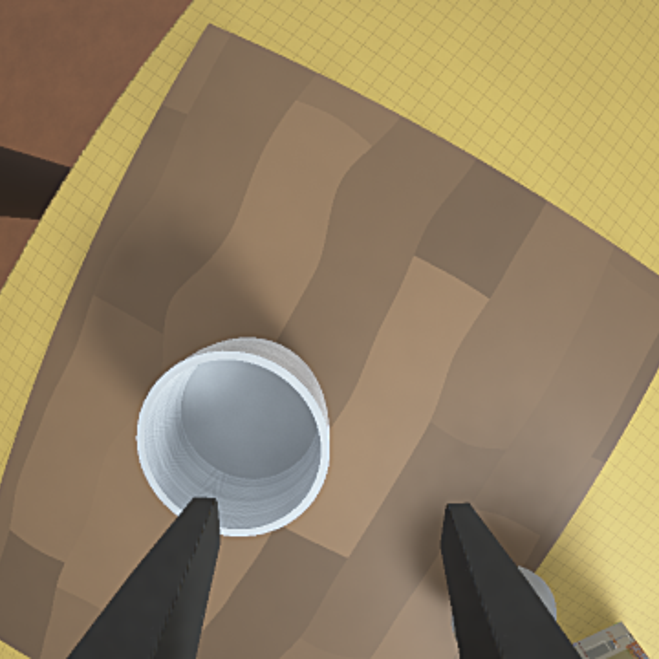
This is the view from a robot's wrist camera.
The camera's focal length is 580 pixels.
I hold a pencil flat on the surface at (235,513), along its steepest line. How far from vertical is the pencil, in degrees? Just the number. 1
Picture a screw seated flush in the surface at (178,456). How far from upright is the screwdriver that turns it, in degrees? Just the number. 87
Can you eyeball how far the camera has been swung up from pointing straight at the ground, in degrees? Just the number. 7
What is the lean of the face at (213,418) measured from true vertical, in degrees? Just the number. 90
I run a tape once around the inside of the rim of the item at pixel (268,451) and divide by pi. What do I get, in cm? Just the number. 9
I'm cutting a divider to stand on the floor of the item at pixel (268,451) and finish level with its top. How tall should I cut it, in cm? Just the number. 6
